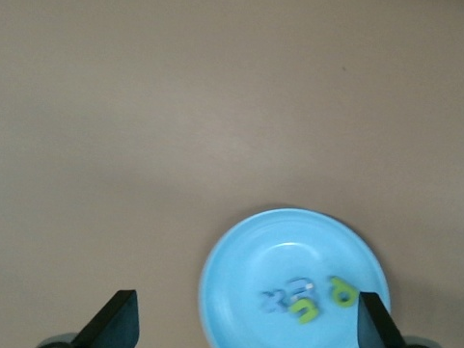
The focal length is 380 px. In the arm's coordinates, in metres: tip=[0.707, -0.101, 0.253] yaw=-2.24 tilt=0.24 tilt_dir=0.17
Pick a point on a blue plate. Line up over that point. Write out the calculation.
Blue plate: at (284, 278)
Going straight down, the gripper lands at: (303, 244)
Offset right in the image ≈ -0.023 m
Offset up in the image ≈ -0.037 m
Image right, in the arm's axes = (cos(yaw), sin(yaw)) = (cos(-2.24), sin(-2.24)) = (-0.620, -0.784)
Image up, in the arm's axes = (-sin(yaw), cos(yaw)) = (0.784, -0.620)
Move = offset right * image right + offset up * image up = -0.023 * (-0.620, -0.784) + (-0.037) * (0.784, -0.620) = (-0.015, 0.041) m
New position = tip + move = (0.707, -0.101) + (-0.015, 0.041) = (0.692, -0.060) m
Length of the move = sqrt((-0.015)^2 + 0.041^2) = 0.044 m
Lined up before the move (within 0.02 m)? 0.044 >= 0.02, so no
